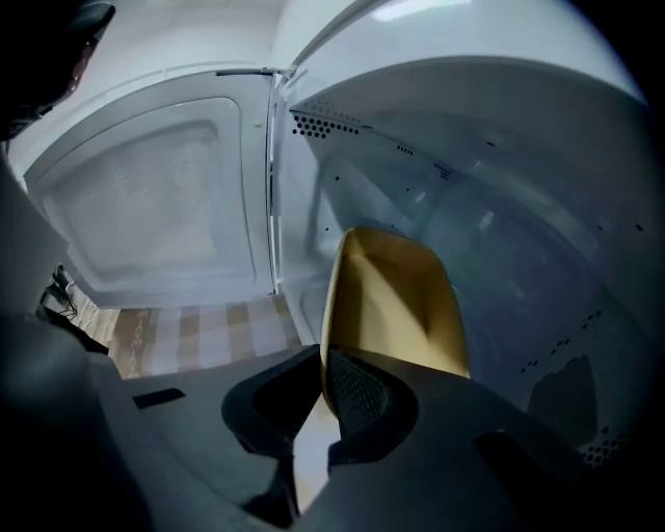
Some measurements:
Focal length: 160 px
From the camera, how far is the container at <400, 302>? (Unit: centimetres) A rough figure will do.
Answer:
17 cm
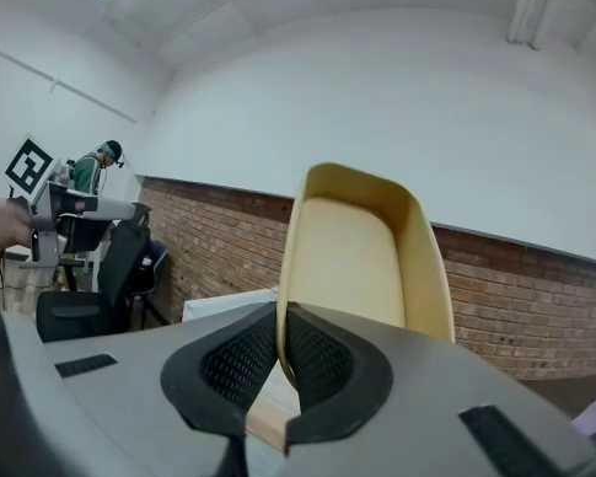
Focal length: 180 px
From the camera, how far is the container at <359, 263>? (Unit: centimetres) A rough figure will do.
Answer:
16 cm
